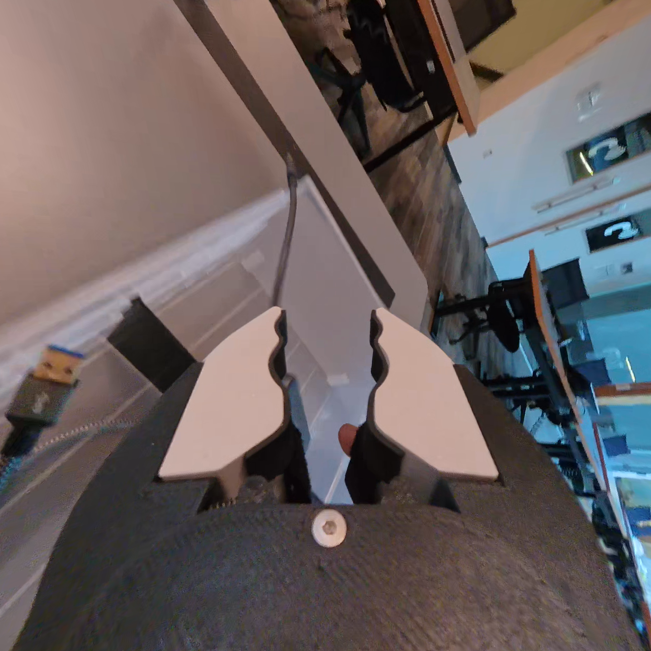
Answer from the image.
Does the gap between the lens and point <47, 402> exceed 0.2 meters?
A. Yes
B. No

B

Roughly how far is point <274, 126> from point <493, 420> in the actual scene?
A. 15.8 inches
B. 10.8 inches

A

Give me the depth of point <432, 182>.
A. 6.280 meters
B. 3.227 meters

B

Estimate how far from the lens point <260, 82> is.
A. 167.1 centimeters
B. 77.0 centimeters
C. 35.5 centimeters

C

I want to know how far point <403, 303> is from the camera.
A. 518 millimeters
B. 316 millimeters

A

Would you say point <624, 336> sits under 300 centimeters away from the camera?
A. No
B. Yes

A

